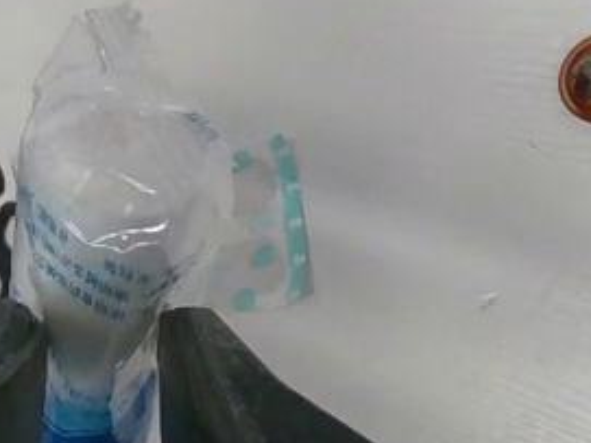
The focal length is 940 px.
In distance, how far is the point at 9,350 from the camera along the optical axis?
0.116 m

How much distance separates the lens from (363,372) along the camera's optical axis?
339 mm

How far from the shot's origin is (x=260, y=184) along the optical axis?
1.218ft

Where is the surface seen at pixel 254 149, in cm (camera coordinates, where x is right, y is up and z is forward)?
(-1.8, 2.8, 37.4)

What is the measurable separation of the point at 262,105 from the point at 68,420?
236 mm

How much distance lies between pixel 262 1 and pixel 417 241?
117 millimetres

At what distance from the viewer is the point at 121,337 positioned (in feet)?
0.453

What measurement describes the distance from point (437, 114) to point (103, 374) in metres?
0.205

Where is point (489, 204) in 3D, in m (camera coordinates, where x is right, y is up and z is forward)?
(0.059, 0.006, 0.313)

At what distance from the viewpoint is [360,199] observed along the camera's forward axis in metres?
0.342

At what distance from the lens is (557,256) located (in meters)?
0.299

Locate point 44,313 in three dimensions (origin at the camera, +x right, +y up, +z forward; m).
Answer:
(-0.038, -0.014, 0.137)

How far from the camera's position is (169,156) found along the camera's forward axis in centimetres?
13.0

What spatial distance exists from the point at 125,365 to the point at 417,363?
19.3 cm

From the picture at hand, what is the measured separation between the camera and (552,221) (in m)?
0.301

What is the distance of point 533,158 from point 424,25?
0.060 m

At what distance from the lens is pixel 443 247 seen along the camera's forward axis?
1.054 feet
